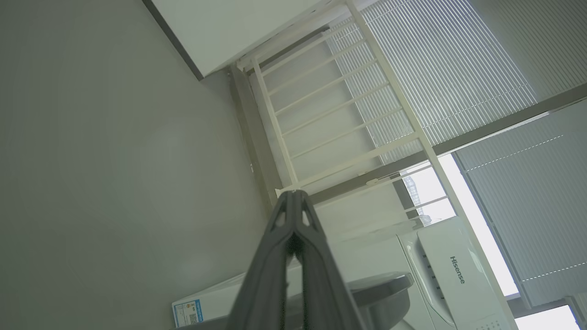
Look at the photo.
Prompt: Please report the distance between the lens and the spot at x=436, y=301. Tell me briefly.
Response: 423 millimeters, roughly.

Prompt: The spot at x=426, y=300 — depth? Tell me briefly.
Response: 424 millimeters or so.

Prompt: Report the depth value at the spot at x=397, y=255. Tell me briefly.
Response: Maybe 446 millimeters.

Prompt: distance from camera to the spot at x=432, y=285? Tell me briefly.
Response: Estimated at 428 millimeters.

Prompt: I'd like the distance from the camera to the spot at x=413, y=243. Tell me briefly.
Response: Approximately 442 millimeters.

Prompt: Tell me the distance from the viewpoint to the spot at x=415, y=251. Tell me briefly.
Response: Roughly 438 millimeters from the viewpoint.

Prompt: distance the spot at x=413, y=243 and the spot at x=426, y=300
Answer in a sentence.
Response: The distance is about 110 millimeters.

